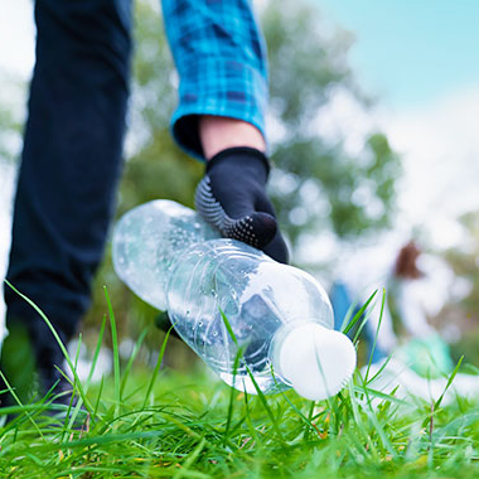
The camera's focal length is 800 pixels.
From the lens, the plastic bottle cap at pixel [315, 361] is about 38 cm away.
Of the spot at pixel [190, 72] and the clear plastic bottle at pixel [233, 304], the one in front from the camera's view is the clear plastic bottle at pixel [233, 304].
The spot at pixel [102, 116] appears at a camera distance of 60 cm.
